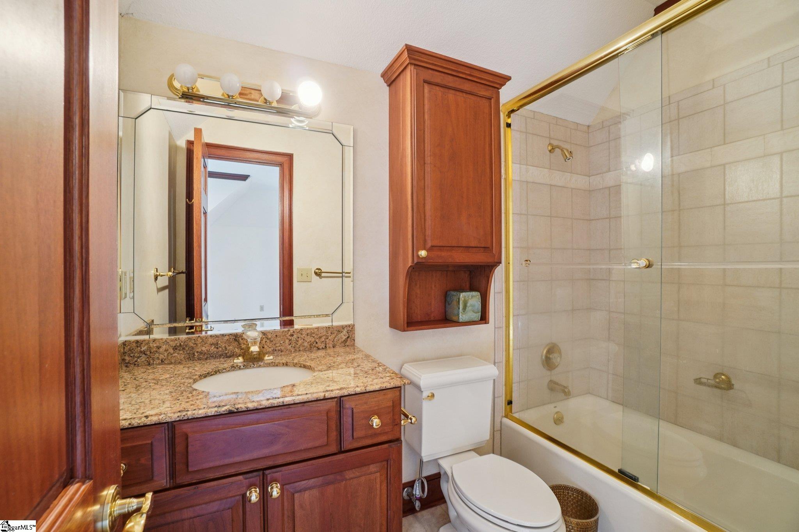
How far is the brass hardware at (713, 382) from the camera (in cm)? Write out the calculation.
Edge pixels: (693, 379), (733, 384)
True size ≈ 19.7 cm
Apparent size = √((733 - 693)² + (384 - 379)²) = 40 px
Focal length ≈ 330 px
Depth = focal length · true size / apparent size = 330 · 19.7 / 40 = 162.5 cm
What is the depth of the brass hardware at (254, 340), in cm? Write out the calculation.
Edge pixels: (253, 322), (253, 361)
True size ≈ 15.3 cm
Apparent size = 361 - 322 = 39 px
Depth = focal length · true size / apparent size = 330 · 15.3 / 39 = 129.5 cm
